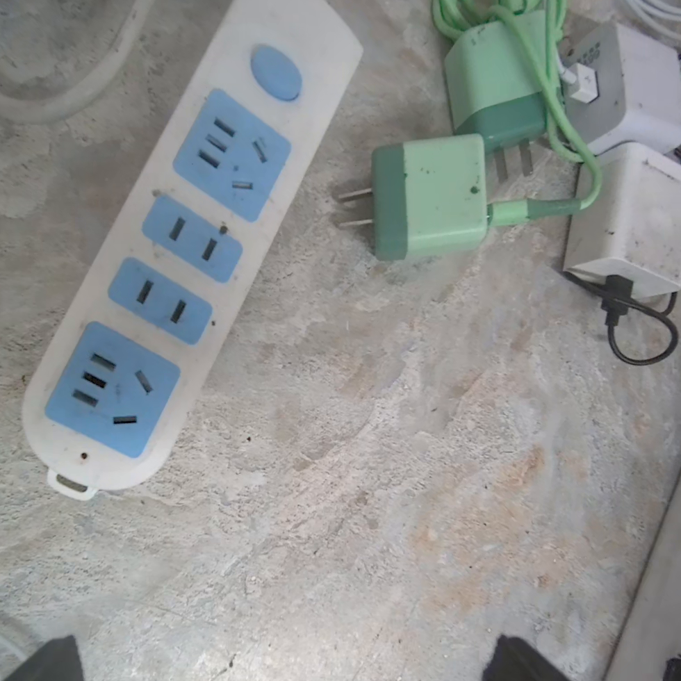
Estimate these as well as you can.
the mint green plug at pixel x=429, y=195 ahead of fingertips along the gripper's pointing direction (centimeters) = 13.9
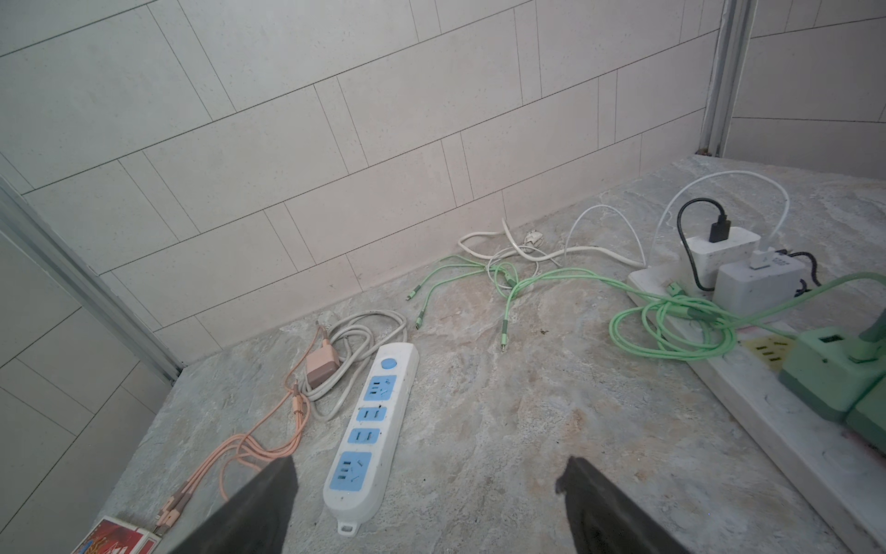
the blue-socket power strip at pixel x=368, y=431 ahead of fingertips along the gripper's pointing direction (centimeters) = 15.7
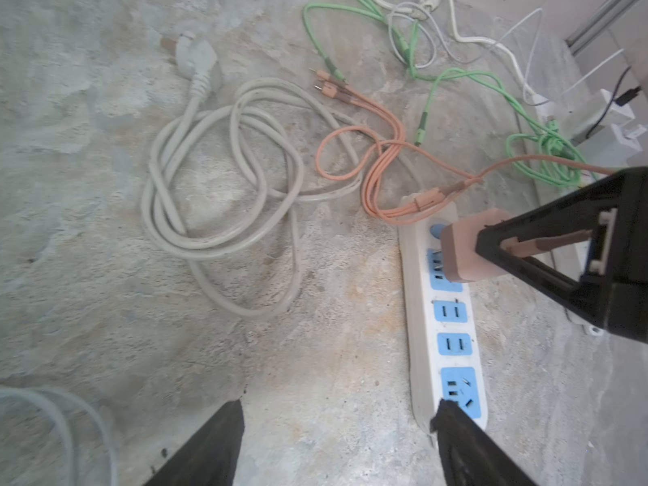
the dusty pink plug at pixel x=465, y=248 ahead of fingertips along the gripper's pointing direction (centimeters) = 12.2
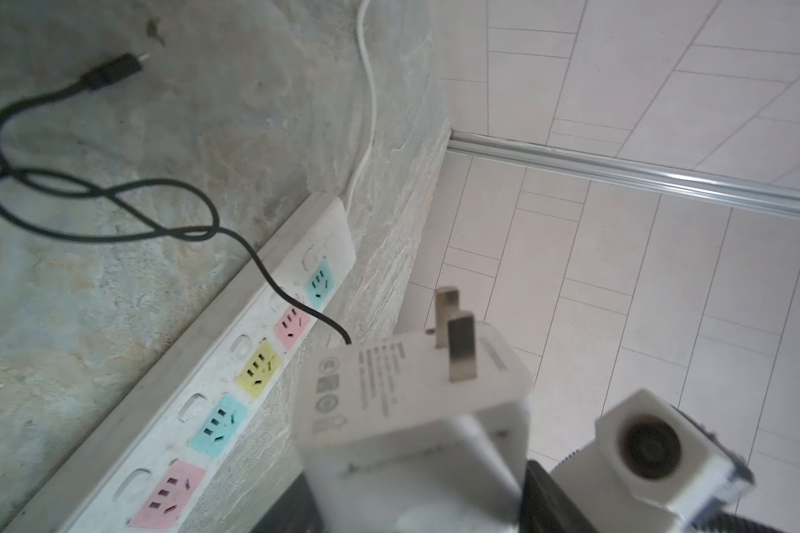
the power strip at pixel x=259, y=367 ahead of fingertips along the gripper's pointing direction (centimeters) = 12.9
